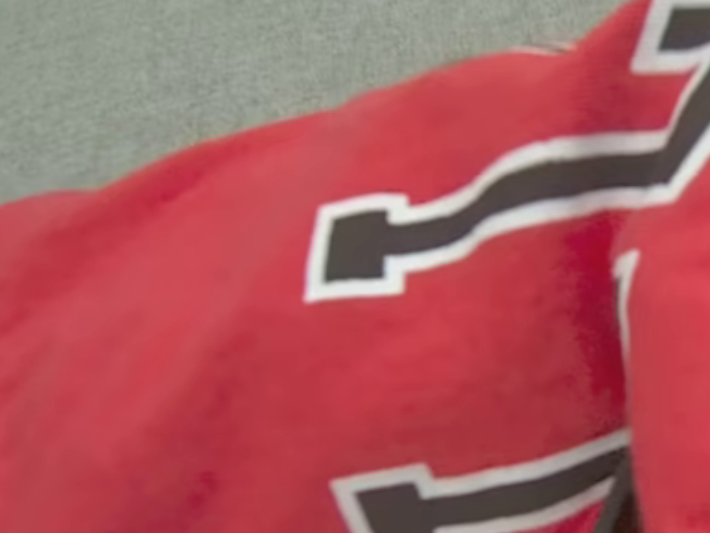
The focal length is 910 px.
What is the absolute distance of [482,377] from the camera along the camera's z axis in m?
0.133

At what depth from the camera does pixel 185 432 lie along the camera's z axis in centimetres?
14.6

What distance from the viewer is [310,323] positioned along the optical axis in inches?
5.61

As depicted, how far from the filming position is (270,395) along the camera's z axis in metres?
0.144

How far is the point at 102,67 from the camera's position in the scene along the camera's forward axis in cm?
28.5

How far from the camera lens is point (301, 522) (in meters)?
0.143

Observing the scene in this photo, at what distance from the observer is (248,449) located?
14.6 centimetres

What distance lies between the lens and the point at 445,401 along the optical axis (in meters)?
0.135
